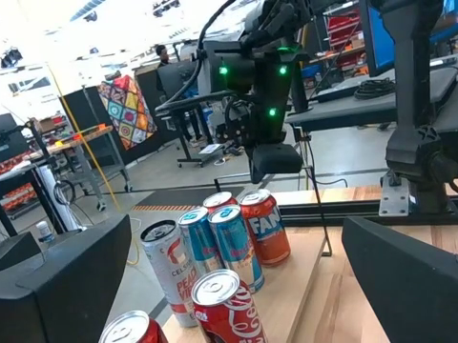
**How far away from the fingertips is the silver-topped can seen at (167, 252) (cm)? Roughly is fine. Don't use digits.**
Thirty-two centimetres.

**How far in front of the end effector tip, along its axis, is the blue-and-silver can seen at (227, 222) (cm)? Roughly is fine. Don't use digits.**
Thirty centimetres.

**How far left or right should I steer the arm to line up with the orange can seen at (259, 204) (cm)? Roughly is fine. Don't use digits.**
Seven centimetres right.

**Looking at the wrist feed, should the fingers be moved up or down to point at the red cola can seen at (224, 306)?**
Down.

